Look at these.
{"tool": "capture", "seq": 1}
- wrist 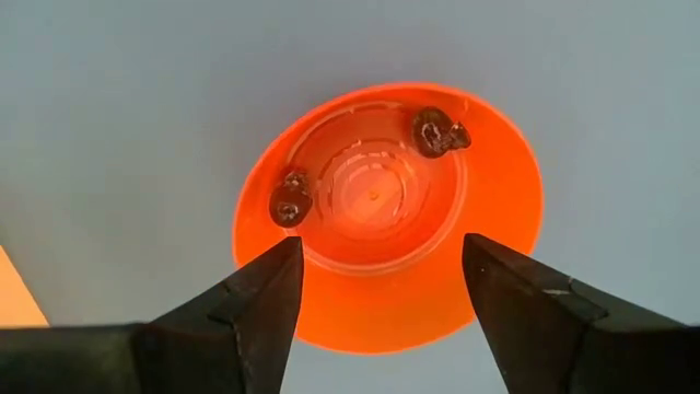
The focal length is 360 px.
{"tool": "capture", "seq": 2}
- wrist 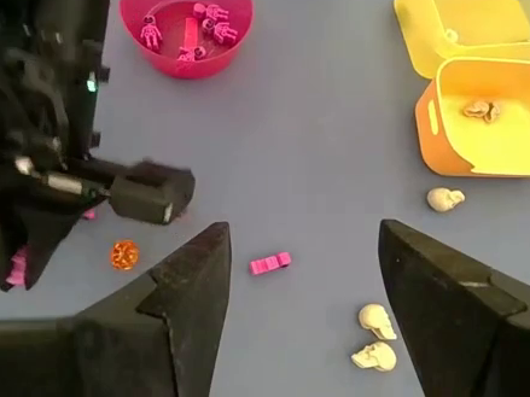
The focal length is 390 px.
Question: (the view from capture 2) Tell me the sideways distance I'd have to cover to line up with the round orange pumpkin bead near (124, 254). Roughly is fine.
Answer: I'd say 12 cm to the left.

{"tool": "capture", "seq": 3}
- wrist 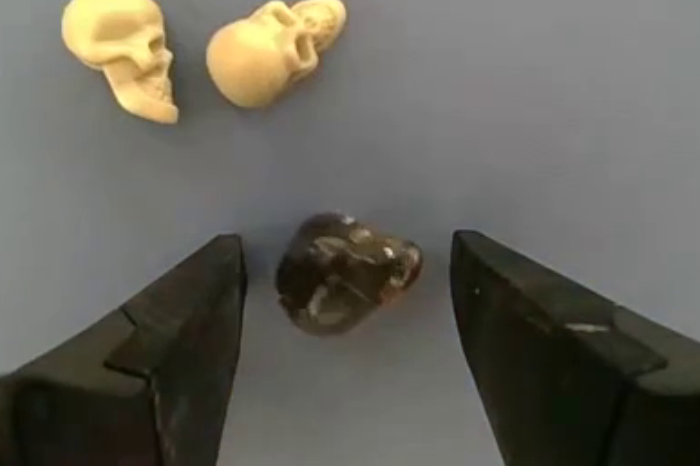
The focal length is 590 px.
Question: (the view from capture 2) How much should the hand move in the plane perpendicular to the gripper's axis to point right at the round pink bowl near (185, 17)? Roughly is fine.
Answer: Go 9 cm to the left and 7 cm up.

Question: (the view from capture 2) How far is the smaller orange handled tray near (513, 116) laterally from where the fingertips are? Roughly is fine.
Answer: That's 25 cm to the right.

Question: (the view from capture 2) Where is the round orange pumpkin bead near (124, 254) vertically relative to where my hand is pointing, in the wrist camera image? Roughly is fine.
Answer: About 11 cm down.

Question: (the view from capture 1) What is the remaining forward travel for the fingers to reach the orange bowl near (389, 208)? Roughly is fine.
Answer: The orange bowl near (389, 208): 7 cm.

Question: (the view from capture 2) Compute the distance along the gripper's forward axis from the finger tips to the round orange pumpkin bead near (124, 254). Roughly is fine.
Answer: The round orange pumpkin bead near (124, 254): 17 cm.

